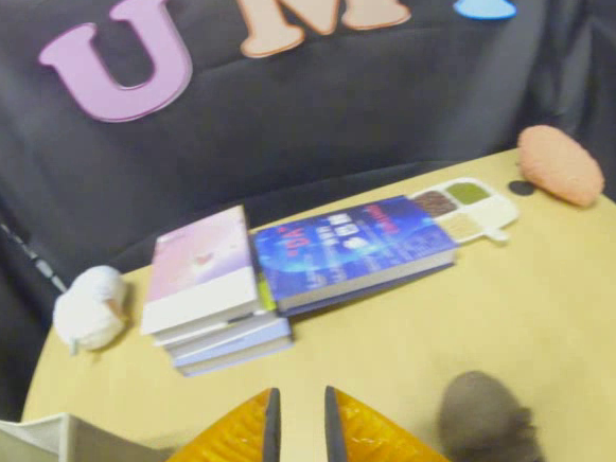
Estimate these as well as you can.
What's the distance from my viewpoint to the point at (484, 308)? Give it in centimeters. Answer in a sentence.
The camera sees the point at (484, 308) at a depth of 40.1 centimeters.
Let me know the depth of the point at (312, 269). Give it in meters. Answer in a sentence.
Looking through the camera, the point at (312, 269) is about 0.455 meters away.
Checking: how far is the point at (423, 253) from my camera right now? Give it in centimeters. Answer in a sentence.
The camera sees the point at (423, 253) at a depth of 45.6 centimeters.
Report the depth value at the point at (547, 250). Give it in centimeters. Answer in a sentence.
From where the picture was taken, the point at (547, 250) is about 45.1 centimeters away.
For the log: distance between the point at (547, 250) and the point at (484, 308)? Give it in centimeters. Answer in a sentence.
From the point at (547, 250) to the point at (484, 308) it is 17.6 centimeters.
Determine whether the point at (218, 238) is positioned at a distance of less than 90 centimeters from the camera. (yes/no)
yes
